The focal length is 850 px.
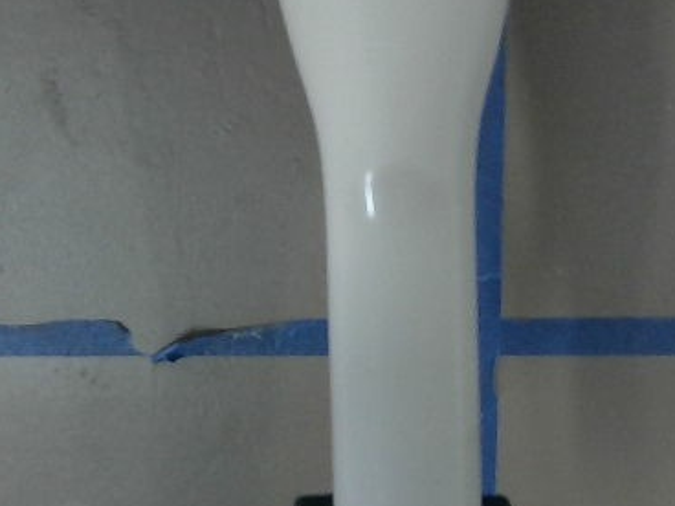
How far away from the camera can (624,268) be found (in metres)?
0.19

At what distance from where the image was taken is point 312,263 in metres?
0.20

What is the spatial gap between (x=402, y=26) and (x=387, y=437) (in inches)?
2.32

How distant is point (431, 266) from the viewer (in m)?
0.12

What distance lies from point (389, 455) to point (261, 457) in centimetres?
9.9

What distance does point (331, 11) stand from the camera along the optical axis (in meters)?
0.12

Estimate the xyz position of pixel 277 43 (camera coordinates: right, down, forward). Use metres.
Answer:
(-0.012, -0.044, 0.178)

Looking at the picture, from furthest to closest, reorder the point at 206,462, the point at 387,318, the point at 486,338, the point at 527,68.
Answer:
the point at 206,462 → the point at 486,338 → the point at 527,68 → the point at 387,318

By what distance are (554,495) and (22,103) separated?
15.8 centimetres

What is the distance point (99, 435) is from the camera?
0.22 metres

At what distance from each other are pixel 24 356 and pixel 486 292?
11.4 centimetres

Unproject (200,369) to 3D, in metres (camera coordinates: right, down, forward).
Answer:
(-0.034, 0.029, 0.209)

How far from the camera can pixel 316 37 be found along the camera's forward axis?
0.12 metres

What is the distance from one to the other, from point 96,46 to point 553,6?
9.5 cm

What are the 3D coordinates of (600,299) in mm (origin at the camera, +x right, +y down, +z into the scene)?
(60, 11, 193)

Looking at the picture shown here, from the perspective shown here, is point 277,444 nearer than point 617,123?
No

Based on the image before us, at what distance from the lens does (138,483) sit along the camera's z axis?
22.4 cm

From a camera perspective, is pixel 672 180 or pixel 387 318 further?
pixel 672 180

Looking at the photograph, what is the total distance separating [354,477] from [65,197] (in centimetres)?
10.4

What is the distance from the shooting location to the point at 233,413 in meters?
0.21

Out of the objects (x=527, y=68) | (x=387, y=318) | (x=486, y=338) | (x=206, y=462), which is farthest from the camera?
(x=206, y=462)

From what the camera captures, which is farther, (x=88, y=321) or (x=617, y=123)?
(x=88, y=321)

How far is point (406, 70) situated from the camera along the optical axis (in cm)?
11.9
